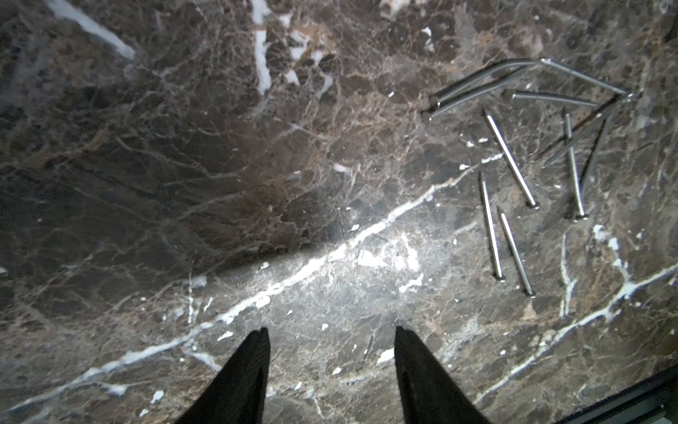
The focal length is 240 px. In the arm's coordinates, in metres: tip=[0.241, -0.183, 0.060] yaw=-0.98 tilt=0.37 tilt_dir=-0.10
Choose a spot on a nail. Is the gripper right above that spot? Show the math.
Nail: at (533, 204)
Spot straight below the gripper: (314, 281)
Gap right in the image ≈ 0.149 m
Gap up in the image ≈ 0.037 m
Image right, in the arm's axes = (cos(yaw), sin(yaw)) = (cos(-0.98), sin(-0.98)) = (0.557, -0.830)
Image up, in the arm's axes = (-sin(yaw), cos(yaw)) = (0.830, 0.557)
Move = gap right × image right + gap up × image up = 0.149 × (0.557, -0.830) + 0.037 × (0.830, 0.557) = (0.114, -0.103) m
Goal = tip + move = (0.241, -0.183) + (0.114, -0.103) = (0.355, -0.286) m
Distance to move = √(0.114² + (-0.103)²) = 0.154 m
Lined up (within 0.02 m)? 0.154 ≥ 0.02, so no
